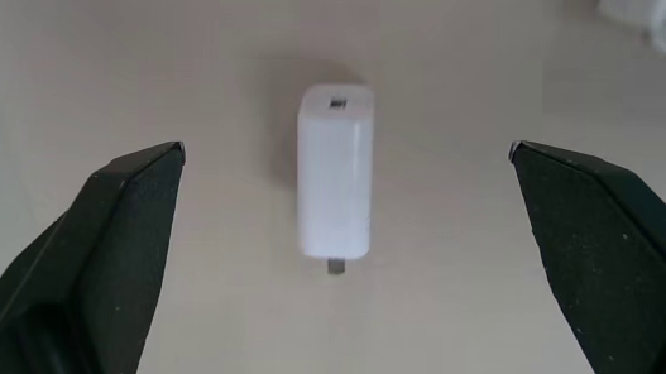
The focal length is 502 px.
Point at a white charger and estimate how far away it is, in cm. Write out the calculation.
Location: (334, 186)
Endpoints: (297, 179), (372, 179)
Span in the image = 372 − 297 = 75 px
Real span ≈ 2.3 cm
Distance = focal length × real span ÷ span in the image = 502 × 2.3 ÷ 75 = 15.4 cm
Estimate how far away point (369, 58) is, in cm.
16.8
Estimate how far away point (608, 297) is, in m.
0.072
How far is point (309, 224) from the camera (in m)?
0.161
